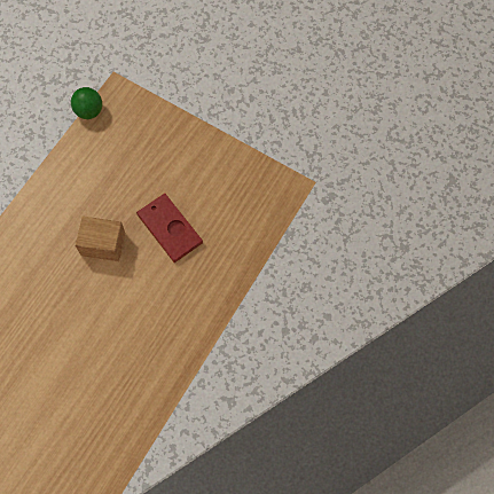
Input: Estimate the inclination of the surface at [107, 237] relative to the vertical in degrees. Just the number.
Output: 90
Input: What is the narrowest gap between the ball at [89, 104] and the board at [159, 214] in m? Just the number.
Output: 0.146
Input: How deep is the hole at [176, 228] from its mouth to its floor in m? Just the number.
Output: 0.006
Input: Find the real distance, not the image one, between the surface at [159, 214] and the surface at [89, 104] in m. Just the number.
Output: 0.177
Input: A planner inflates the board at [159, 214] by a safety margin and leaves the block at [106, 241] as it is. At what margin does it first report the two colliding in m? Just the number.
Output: 0.027
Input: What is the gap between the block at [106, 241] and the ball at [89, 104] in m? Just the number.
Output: 0.152
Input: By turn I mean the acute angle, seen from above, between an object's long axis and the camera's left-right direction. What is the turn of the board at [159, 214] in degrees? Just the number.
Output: 52
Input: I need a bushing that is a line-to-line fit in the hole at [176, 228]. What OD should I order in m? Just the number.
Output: 0.023
